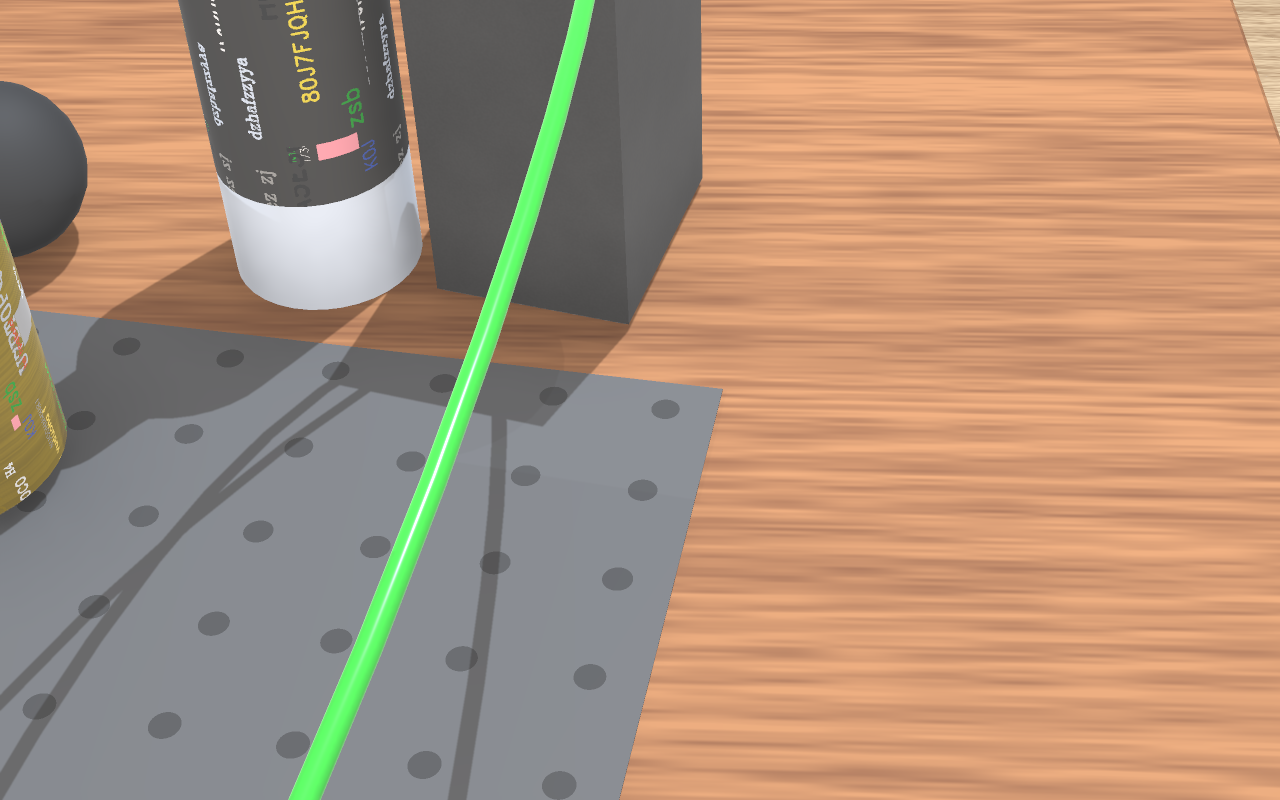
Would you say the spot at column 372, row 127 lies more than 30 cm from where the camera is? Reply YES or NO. YES
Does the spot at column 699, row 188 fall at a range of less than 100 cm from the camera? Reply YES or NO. YES
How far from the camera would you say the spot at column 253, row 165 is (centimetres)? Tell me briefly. The depth is 55 cm.
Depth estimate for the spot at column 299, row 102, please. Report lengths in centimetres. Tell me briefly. Roughly 53 cm.
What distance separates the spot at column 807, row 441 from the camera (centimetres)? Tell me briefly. The camera is 54 cm from the spot at column 807, row 441.
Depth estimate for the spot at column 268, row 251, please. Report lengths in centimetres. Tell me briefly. 57 cm, roughly.
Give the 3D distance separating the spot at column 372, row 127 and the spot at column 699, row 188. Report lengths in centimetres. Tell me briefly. Estimated: 12 cm.
